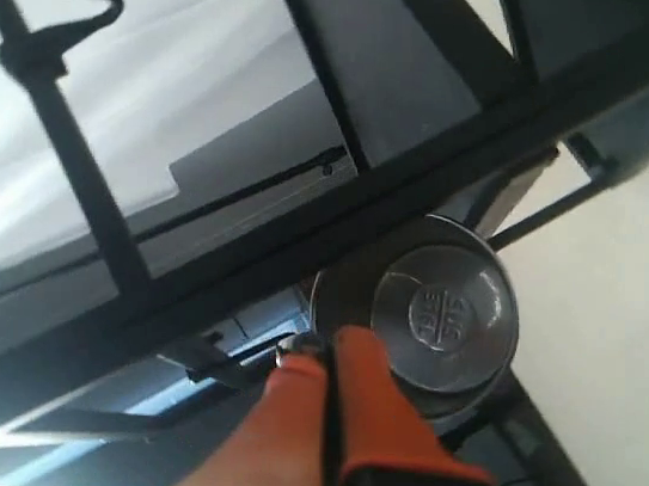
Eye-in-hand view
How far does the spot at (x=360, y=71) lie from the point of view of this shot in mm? 348 mm
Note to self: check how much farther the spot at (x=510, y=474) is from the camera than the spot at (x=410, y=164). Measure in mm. 1462 mm
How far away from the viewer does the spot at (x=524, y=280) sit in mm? 718 mm
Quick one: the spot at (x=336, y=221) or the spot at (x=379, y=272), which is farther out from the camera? The spot at (x=379, y=272)
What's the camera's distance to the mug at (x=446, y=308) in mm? 243 mm
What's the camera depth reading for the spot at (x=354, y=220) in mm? 201 mm
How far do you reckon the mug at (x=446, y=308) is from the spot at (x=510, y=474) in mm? 1622 mm
